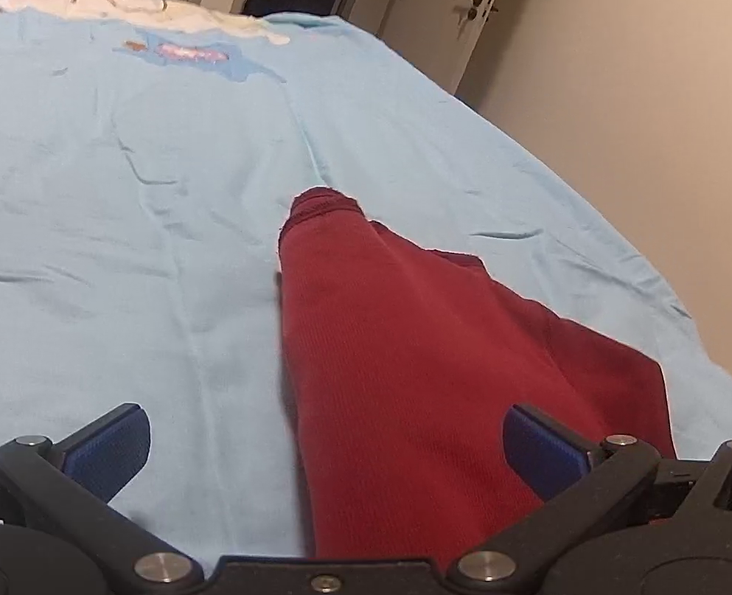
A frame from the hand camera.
The scene depth at point 231,532 is 17.8 centimetres.
The scene depth at point 612,239 is 64.4 centimetres.
The scene depth at point 660,203 is 159.6 centimetres.
The scene depth at point 510,72 is 242.5 centimetres.
